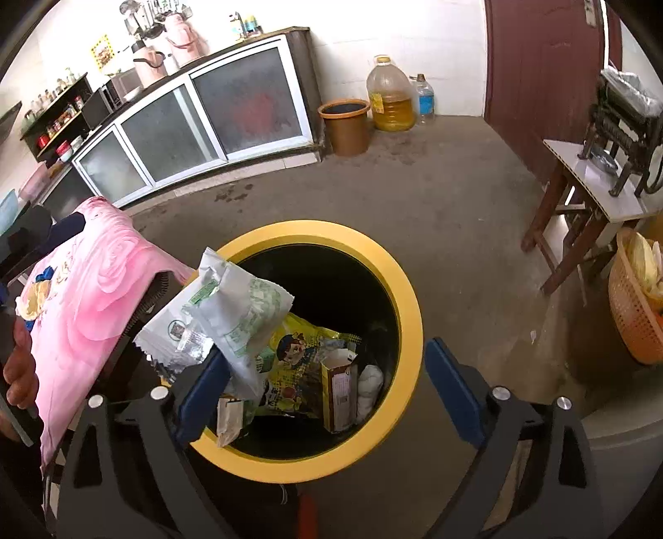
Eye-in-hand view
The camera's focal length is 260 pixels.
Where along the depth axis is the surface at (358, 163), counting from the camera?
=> around 118.9 centimeters
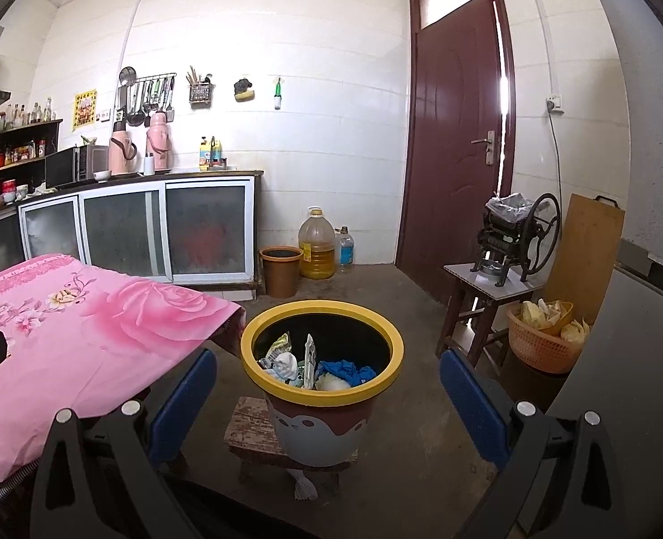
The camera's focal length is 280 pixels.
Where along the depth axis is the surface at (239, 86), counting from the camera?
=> around 153.2 centimeters
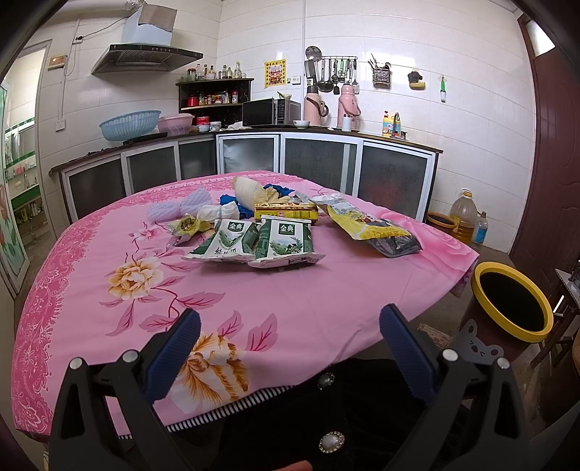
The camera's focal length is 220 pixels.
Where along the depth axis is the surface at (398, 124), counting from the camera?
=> around 146.6 centimeters
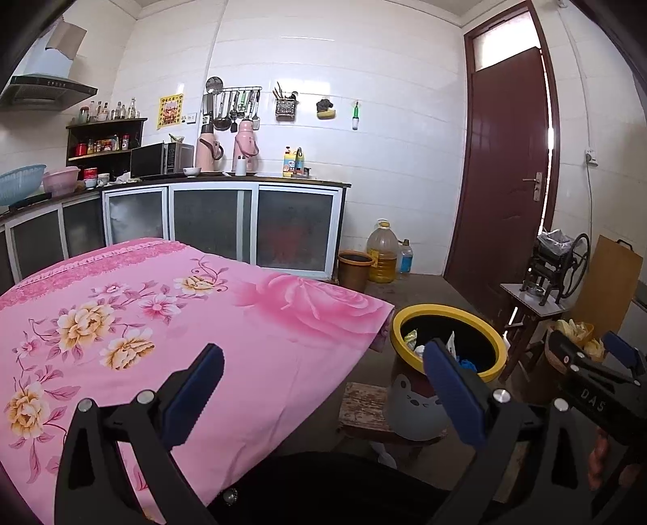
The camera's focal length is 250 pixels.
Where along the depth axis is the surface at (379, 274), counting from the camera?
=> around 194.3 centimeters
